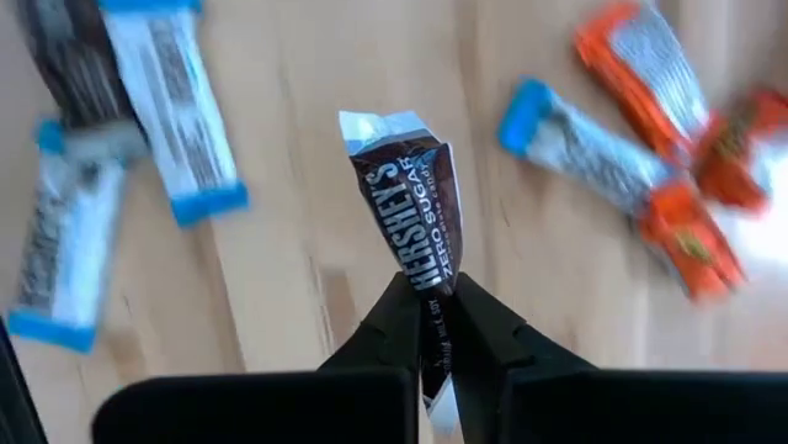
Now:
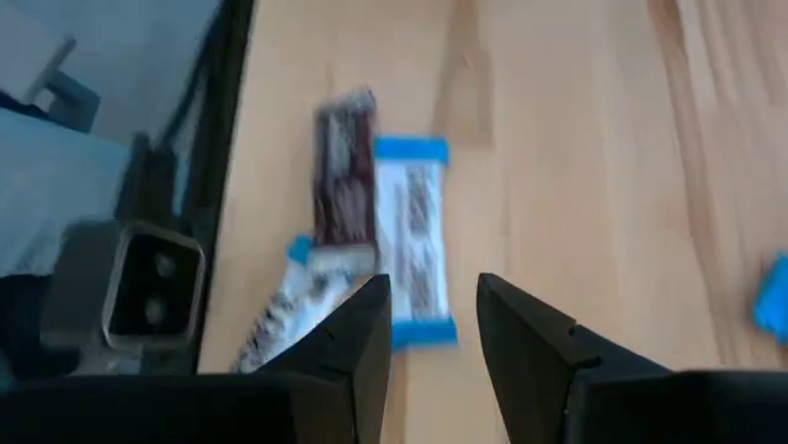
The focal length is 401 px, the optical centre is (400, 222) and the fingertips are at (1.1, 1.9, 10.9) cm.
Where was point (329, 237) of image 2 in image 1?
[78, 117]
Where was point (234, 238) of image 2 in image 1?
out of view
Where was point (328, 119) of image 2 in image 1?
out of view
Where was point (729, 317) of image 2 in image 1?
[484, 136]
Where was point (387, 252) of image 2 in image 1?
[151, 127]
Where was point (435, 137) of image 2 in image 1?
out of view
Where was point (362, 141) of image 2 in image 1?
out of view
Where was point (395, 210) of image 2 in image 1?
[147, 77]
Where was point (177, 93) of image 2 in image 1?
out of view
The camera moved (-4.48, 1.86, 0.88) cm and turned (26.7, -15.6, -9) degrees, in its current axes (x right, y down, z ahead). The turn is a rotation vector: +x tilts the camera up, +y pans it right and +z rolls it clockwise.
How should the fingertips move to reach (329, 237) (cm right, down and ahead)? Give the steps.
In image 1: (78, 117)
Lens distortion: small
Without the rotation = (78, 117) rotated by (-26.7, 15.6, 9) degrees = (238, 276)
Shift in x = 238 - 329 = -91 px
Pixels from centre = 238 - 400 = -162 px
Depth = (focal length * move right - pixels from centre * move ahead) / shift = (401 * (-4.48) - (-162) * 0.88) / (-91) = (-1796.48 - (-142.56)) / (-91) = -1653.92 / (-91) = 18.2 cm
Right of the camera = (x - centre x) * depth / focal length = (329 - 400) * 18.2 / 401 = -3.2 cm
Down from the camera = (y - centre y) * depth / focal length = (237 - 222) * 18.2 / 401 = 0.7 cm
Offset = (right, down, depth) - fingertips = (-3.2, 0.7, 18.2) - (1.1, 1.9, 10.9) = (-4.3, -1.2, 7.3) cm
Between the fingers? no
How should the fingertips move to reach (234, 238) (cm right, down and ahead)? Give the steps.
In image 1: out of view, so can't triangulate
Depth ≈ 19.3 cm
Right of the camera = (x - centre x) * depth / focal length = (234 - 400) * 19.3 / 401 = -8.0 cm
Down from the camera = (y - centre y) * depth / focal length = (238 - 222) * 19.3 / 401 = 0.8 cm
Offset = (right, down, depth) - fingertips = (-8.0, 0.8, 19.3) - (1.1, 1.9, 10.9) = (-9.1, -1.1, 8.4) cm
Between the fingers? no
